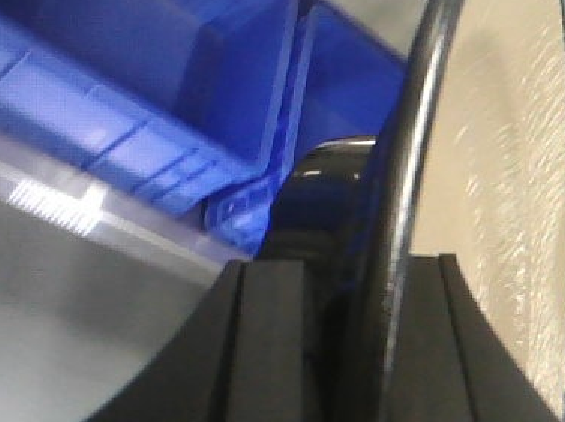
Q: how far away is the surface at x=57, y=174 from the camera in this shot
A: approximately 0.857 m
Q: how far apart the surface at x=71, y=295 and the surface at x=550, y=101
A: approximately 0.982 m
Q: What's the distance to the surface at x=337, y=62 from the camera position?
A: approximately 1.033 m
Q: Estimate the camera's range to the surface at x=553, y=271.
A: approximately 0.249 m
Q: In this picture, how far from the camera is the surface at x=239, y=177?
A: approximately 0.841 m
